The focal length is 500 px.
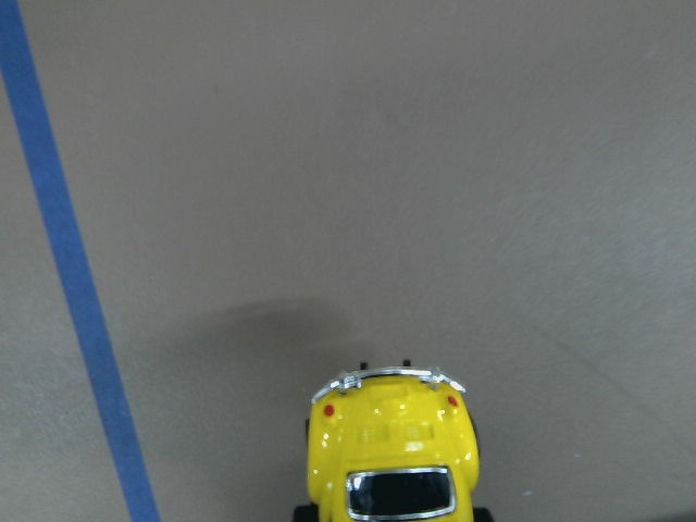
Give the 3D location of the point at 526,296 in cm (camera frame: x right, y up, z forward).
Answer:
(6.6, -1.4, 18.7)

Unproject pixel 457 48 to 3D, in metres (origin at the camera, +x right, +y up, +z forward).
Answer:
(0.037, 0.071, 0.169)

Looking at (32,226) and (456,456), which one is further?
(32,226)

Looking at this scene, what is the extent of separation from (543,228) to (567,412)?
0.242ft

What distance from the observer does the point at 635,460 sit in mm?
202

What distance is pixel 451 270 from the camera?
18.3 centimetres

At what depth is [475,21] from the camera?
0.17 m

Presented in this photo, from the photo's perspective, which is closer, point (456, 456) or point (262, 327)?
point (456, 456)

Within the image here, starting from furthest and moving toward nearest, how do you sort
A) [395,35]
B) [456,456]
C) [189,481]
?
[189,481] > [395,35] > [456,456]

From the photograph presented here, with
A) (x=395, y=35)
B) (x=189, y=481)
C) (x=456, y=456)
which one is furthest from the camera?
(x=189, y=481)

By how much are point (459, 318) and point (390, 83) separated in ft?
0.29

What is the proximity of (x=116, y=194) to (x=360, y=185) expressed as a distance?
0.08m

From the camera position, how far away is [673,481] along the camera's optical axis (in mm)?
205

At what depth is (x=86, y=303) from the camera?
176 mm

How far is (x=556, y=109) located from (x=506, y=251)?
53 millimetres

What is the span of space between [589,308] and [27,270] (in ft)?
0.67

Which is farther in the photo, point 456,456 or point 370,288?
point 370,288

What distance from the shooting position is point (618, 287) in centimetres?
18.9

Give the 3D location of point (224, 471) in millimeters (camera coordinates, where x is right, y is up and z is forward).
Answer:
(-47, -81, 190)

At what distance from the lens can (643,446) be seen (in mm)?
201

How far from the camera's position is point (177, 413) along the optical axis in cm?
18.5

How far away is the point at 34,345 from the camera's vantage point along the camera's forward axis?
177mm

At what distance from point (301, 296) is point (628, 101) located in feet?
0.44
